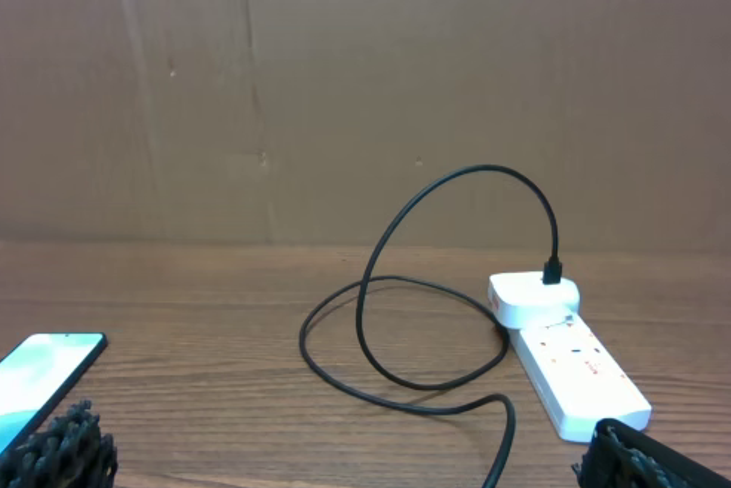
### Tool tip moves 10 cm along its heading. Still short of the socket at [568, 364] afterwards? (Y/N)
Y

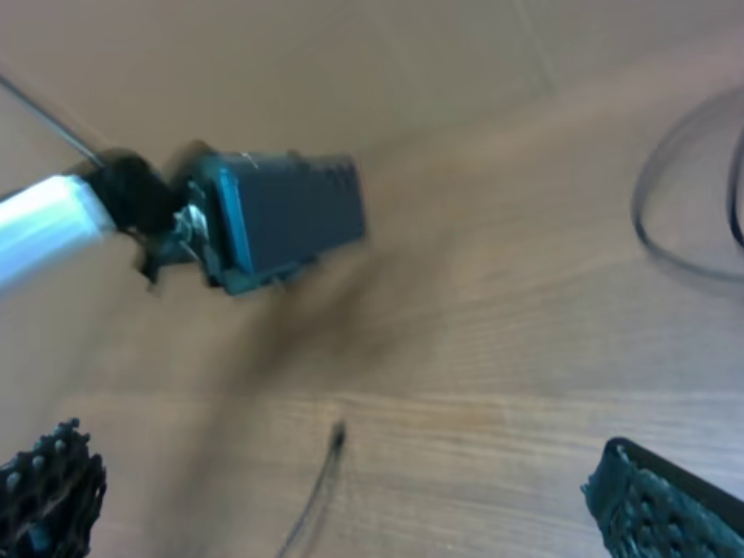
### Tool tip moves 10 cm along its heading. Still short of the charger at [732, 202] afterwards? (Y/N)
Y

